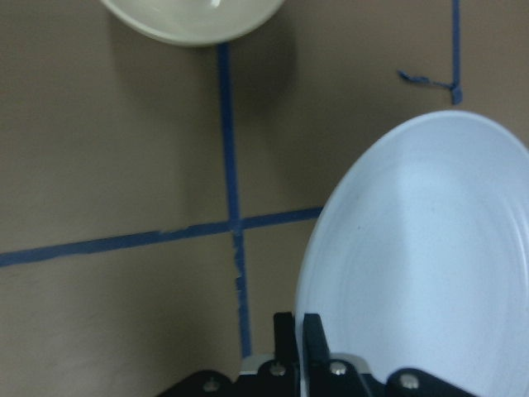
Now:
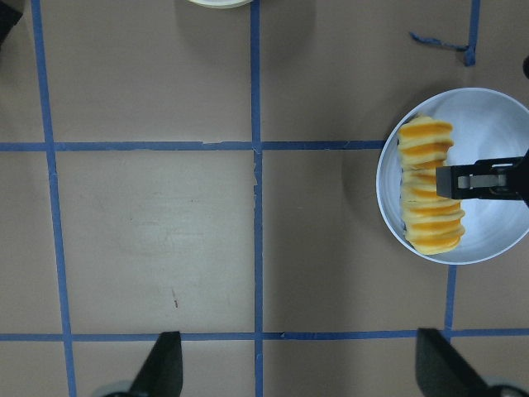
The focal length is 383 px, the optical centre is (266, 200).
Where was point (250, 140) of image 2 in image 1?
[225, 219]
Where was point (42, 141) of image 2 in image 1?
out of view
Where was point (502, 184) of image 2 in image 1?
moved
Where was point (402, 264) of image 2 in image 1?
hidden
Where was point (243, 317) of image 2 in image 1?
out of view
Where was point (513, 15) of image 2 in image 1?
[490, 50]
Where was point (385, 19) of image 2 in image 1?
[371, 56]
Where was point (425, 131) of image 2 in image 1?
hidden
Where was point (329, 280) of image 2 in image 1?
hidden
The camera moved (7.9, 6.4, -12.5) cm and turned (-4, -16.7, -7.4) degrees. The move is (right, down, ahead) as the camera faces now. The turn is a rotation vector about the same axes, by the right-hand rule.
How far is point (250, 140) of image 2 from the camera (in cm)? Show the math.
Match in image 1: (225, 219)
Lens distortion: small
Corrected for the turn = (225, 219) rotated by (4, 16.7, 7.4) degrees = (337, 194)
Shift in x = 337 - 250 = 87 px
Pixels from centre = 337 - 266 = 71 px
Depth = (focal length * move right - pixels from centre * move ahead) / shift = (383 * 7.9 - 71 * (-12.5)) / 87 = (3025.7 - (-887.5)) / 87 = 3913.2 / 87 = 45.0 cm
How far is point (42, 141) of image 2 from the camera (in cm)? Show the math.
Match in image 1: out of view, so can't triangulate
Depth: about 44.2 cm
